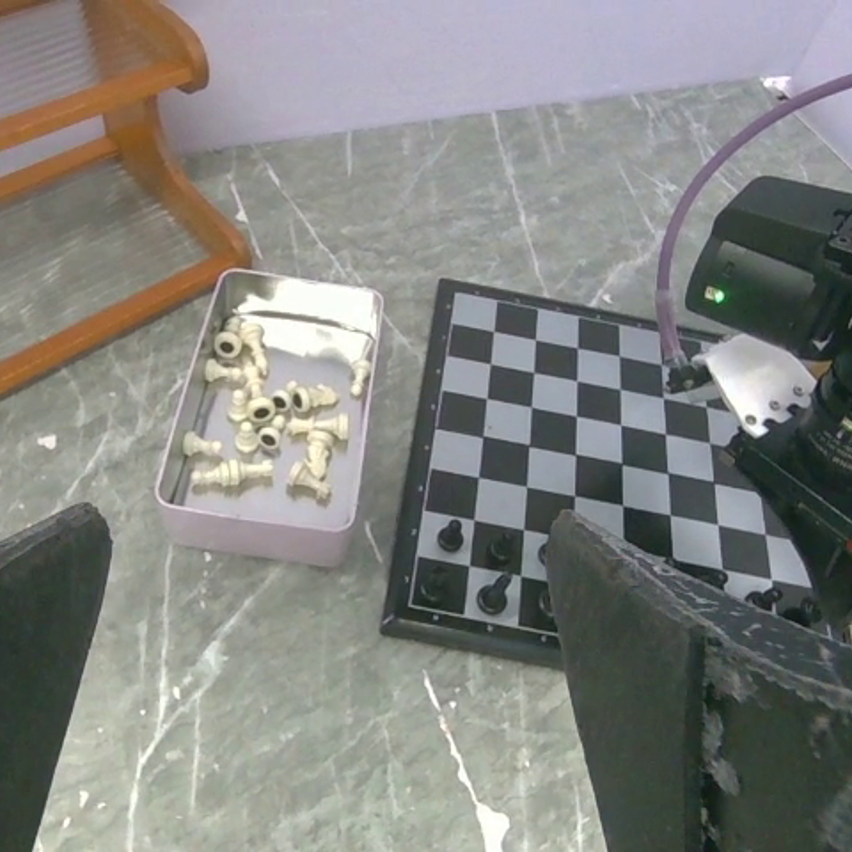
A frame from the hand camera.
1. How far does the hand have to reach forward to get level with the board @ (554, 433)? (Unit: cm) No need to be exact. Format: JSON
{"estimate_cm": 25}
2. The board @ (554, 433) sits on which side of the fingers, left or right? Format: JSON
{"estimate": "right"}
